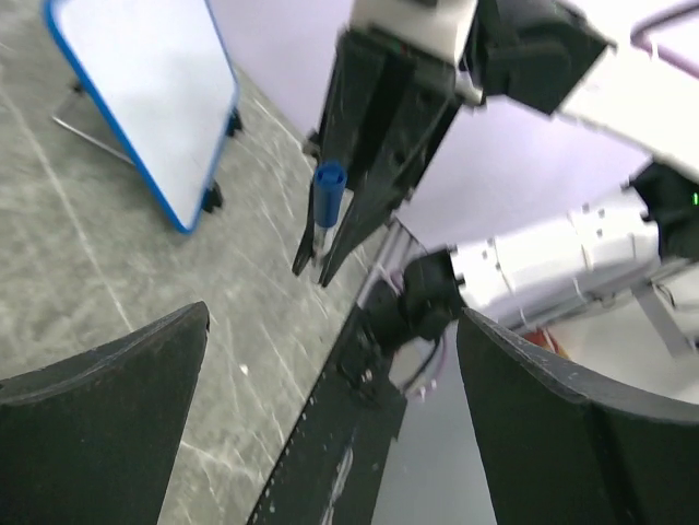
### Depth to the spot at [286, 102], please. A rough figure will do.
about 73 cm

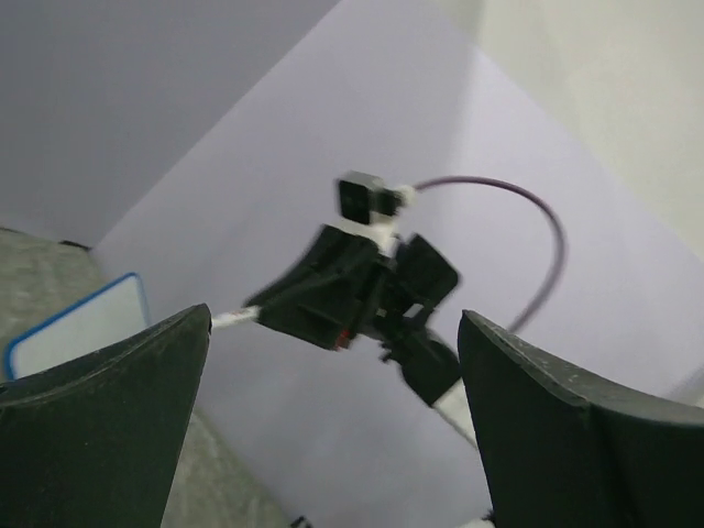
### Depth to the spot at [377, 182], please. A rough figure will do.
about 39 cm

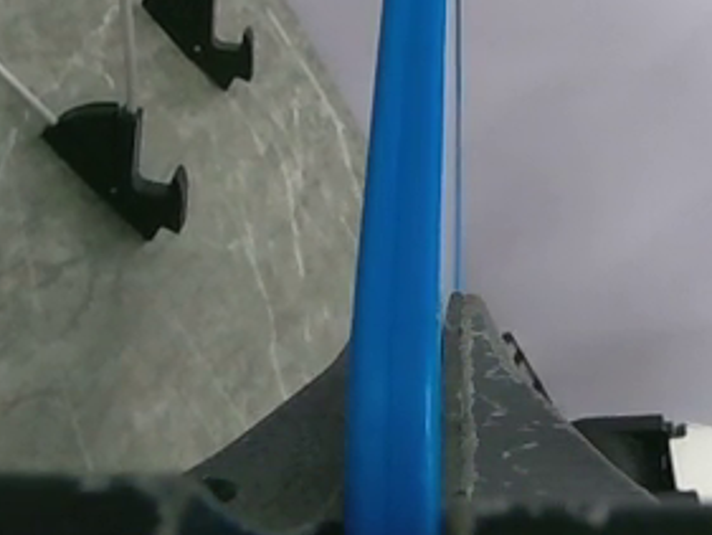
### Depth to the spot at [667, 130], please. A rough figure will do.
about 72 cm

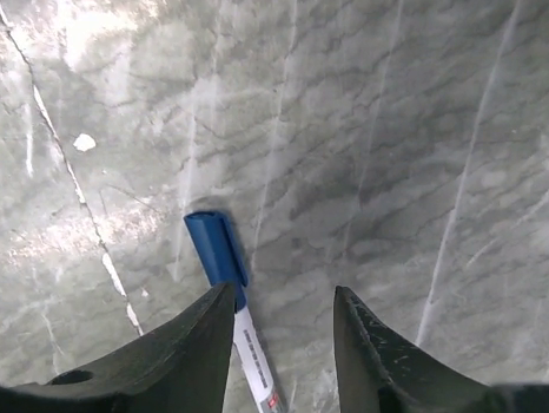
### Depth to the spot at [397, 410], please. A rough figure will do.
about 5 cm

